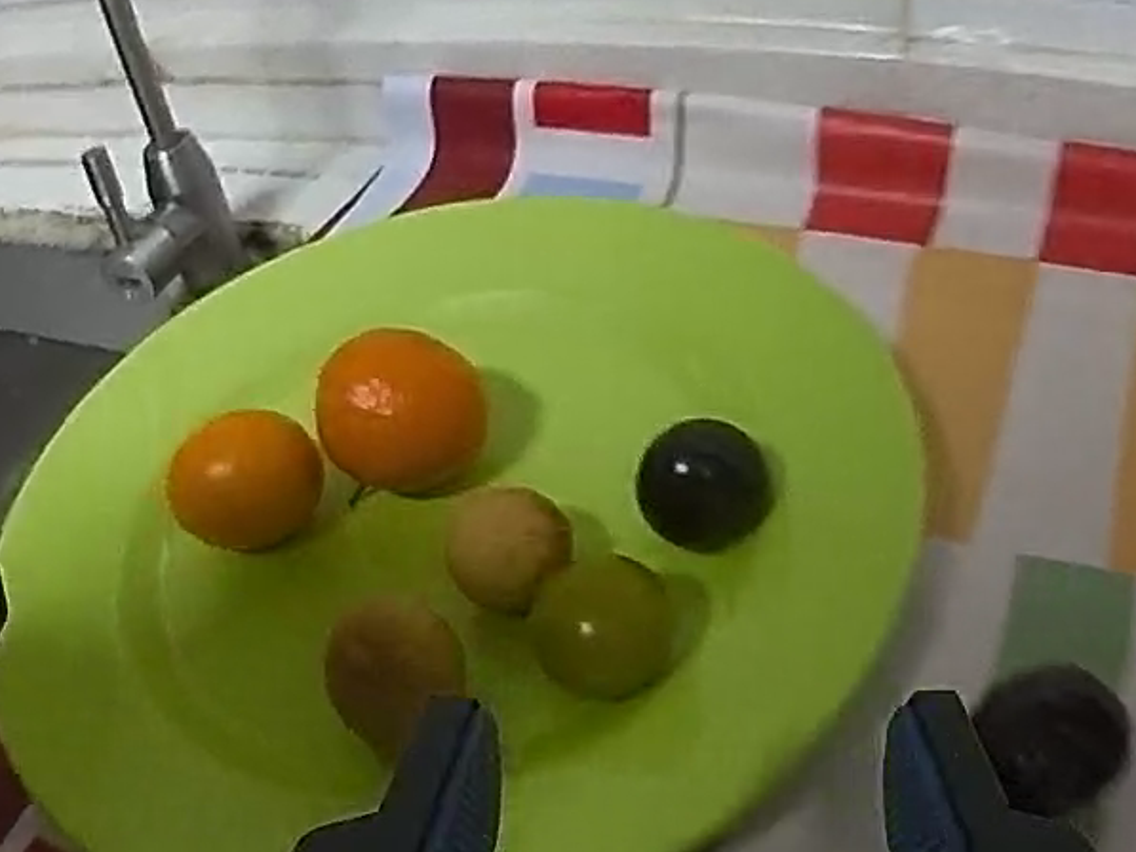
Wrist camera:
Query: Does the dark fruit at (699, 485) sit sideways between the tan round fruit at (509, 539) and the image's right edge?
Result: yes
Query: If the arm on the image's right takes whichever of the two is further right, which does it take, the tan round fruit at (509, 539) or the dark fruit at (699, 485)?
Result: the dark fruit
